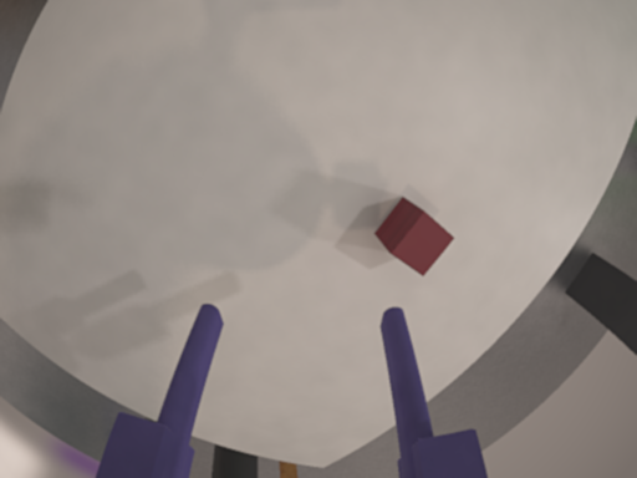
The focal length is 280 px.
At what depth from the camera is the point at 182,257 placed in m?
0.190

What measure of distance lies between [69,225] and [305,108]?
0.682ft

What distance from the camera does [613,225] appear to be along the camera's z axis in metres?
1.477

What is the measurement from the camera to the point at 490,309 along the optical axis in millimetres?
255

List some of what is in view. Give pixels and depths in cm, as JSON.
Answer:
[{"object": "cube", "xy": [413, 237], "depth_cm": 16.8}]

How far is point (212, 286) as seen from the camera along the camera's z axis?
7.99 inches

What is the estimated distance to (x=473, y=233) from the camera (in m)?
0.214

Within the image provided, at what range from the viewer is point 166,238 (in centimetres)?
18.3

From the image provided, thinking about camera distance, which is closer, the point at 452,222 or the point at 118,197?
the point at 118,197

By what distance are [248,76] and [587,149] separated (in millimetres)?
342

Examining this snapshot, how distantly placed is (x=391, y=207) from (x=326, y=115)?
0.257 ft

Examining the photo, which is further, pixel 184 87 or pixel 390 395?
pixel 390 395

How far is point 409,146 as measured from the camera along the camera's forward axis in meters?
0.179

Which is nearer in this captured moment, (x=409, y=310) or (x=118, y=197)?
(x=118, y=197)

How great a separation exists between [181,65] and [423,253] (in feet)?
0.651

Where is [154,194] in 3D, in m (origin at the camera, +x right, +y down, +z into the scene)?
(-0.113, -0.030, 0.170)

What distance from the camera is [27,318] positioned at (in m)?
0.192

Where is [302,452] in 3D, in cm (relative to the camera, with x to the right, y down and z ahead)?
(-2.3, 31.3, 33.0)
